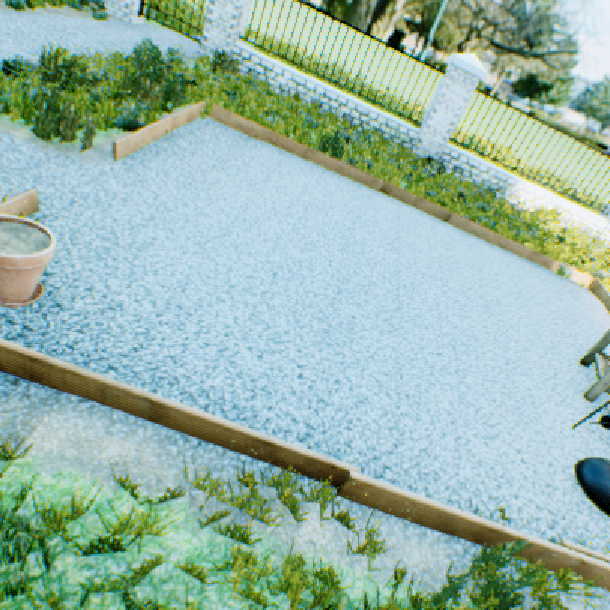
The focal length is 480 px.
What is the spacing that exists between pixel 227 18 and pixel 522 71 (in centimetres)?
5809

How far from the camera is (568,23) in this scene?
54.4m

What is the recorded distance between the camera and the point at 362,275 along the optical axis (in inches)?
218

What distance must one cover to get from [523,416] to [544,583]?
168 centimetres

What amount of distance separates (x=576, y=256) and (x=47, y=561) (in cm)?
1042

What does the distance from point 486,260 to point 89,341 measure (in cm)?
615

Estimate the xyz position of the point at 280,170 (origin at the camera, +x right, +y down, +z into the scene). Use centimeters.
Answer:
(-33, -196, 743)

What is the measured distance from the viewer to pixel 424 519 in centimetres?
305

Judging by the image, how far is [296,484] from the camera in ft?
9.81

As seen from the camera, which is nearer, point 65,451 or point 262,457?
point 65,451

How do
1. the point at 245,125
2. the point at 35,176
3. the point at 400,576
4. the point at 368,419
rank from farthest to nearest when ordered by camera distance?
the point at 245,125 > the point at 35,176 > the point at 368,419 > the point at 400,576

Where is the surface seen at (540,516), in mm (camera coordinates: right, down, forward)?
(1791, 1608, 3399)

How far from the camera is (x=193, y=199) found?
5.68m

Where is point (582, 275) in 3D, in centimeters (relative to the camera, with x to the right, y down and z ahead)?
(523, -52, 876)

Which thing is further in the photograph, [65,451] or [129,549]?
[65,451]

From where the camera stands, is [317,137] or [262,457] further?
[317,137]

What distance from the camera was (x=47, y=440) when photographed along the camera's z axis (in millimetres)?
2775

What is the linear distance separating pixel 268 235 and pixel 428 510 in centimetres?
351

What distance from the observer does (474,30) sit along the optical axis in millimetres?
58004

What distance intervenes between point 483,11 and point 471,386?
2571 inches

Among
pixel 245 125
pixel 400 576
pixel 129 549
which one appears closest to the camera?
pixel 129 549

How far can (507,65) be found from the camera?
192 ft

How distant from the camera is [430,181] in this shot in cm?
1042
